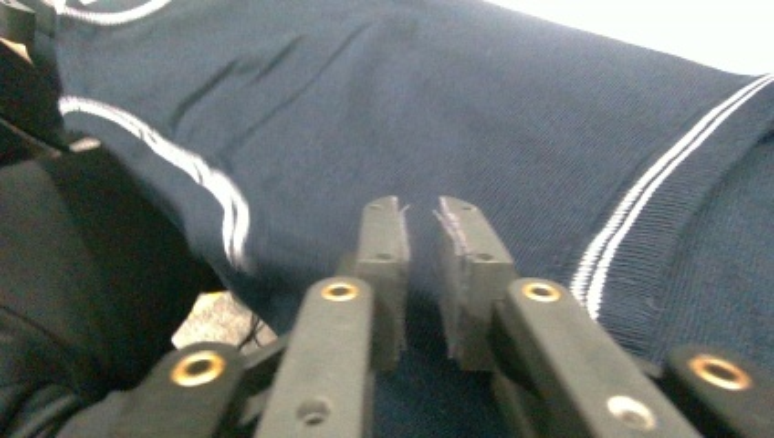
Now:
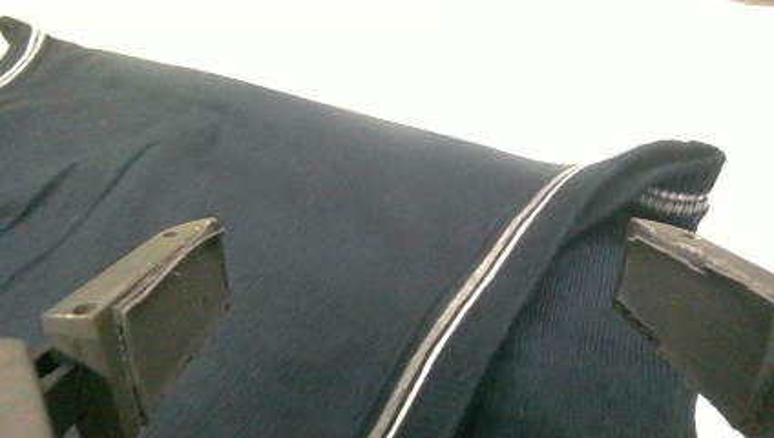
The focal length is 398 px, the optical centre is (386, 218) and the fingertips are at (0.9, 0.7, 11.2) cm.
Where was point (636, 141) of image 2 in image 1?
out of view
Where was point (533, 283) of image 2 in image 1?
[737, 153]
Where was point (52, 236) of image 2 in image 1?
[298, 84]
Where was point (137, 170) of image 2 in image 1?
[359, 43]
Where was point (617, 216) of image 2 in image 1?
out of view
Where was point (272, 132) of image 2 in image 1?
[467, 26]
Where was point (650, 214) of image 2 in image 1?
out of view
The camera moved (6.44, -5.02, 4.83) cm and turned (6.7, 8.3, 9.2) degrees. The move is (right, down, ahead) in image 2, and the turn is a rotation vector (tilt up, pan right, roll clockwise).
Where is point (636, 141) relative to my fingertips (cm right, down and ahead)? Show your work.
Match in image 1: out of view, so can't triangulate
Estimated depth ≈ 22.0 cm
Right of the camera = (x - centre x) * depth / focal length = (636 - 386) * 22.0 / 398 = 13.8 cm
Down from the camera = (y - centre y) * depth / focal length = (141 - 218) * 22.0 / 398 = -4.3 cm
Offset = (right, down, depth) - fingertips = (13.8, -4.3, 22.0) - (0.9, 0.7, 11.2) = (12.9, -5.0, 10.8) cm
Between the fingers? no
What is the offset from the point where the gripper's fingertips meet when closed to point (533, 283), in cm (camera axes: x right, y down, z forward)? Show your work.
Match in image 1: (737, 153)
Lens distortion: small
Without the rotation = (737, 153) rotated by (-6.7, -8.3, -9.2) degrees = (632, 160)
Shift in y = 160 - 283 = -123 px
Pixels from centre = 160 - 218 = -58 px
Depth = (focal length * move down - pixels from centre * move ahead) / shift = (398 * (-5.02) - (-58) * 4.83) / (-123) = (-1997.96 - (-280.14)) / (-123) = -1717.82 / (-123) = 14.0 cm
Right of the camera = (x - centre x) * depth / focal length = (533 - 386) * 14.0 / 398 = 5.2 cm
Down from the camera = (y - centre y) * depth / focal length = (283 - 218) * 14.0 / 398 = 2.3 cm
Offset = (right, down, depth) - fingertips = (5.2, 2.3, 14.0) - (0.9, 0.7, 11.2) = (4.3, 1.6, 2.8) cm
Between the fingers? no
